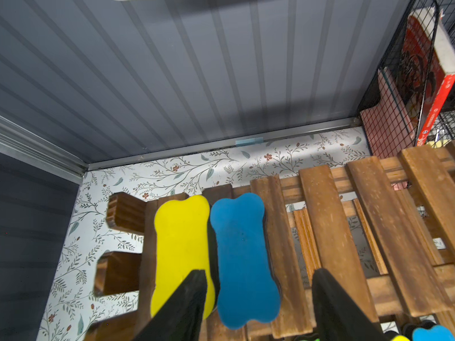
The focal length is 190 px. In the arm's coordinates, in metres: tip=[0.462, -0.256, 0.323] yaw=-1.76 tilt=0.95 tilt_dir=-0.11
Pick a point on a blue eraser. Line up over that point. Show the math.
Blue eraser: pixel (243, 260)
Where the gripper would land: (259, 278)
Gap right in the image ≈ -0.010 m
Gap up in the image ≈ 0.008 m
Image right, in the arm's axes = (cos(yaw), sin(yaw)) = (cos(-1.76), sin(-1.76)) = (-0.188, -0.982)
Image up, in the arm's axes = (-sin(yaw), cos(yaw)) = (0.982, -0.188)
Move = gap right × image right + gap up × image up = -0.010 × (-0.188, -0.982) + 0.008 × (0.982, -0.188) = (0.010, 0.008) m
New position = tip + move = (0.462, -0.256) + (0.010, 0.008) = (0.472, -0.248) m
Length of the move = √(0.010² + 0.008²) = 0.013 m
Lined up before moving (within 0.02 m)? 0.013 < 0.02, so yes
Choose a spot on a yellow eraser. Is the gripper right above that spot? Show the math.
Yellow eraser: pixel (179, 251)
Where the gripper would land: (259, 278)
Gap right in the image ≈ -0.053 m
Gap up in the image ≈ 0.014 m
Image right, in the arm's axes = (cos(yaw), sin(yaw)) = (cos(-1.76), sin(-1.76)) = (-0.188, -0.982)
Image up, in the arm's axes = (-sin(yaw), cos(yaw)) = (0.982, -0.188)
Move = gap right × image right + gap up × image up = -0.053 × (-0.188, -0.982) + 0.014 × (0.982, -0.188) = (0.024, 0.049) m
New position = tip + move = (0.462, -0.256) + (0.024, 0.049) = (0.486, -0.207) m
Length of the move = √(0.024² + 0.049²) = 0.055 m
Lined up (within 0.02 m)? 0.055 ≥ 0.02, so no
